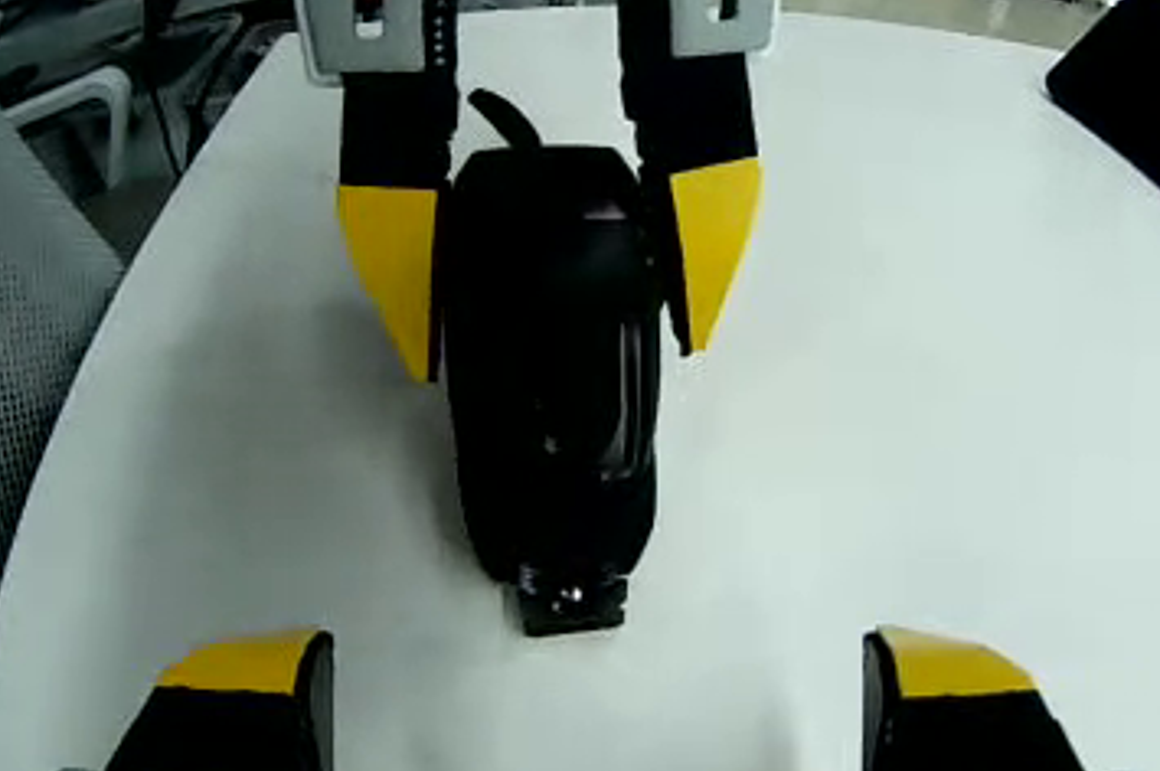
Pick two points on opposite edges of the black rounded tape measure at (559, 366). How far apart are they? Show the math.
True size: about 4.3 cm
Edges: (444, 361), (659, 371)
Apparent size = sqrt((659 - 444)^2 + (371 - 361)^2) = 215 px
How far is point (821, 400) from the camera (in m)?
0.205
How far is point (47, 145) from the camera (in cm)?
101.2
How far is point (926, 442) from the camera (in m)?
0.192
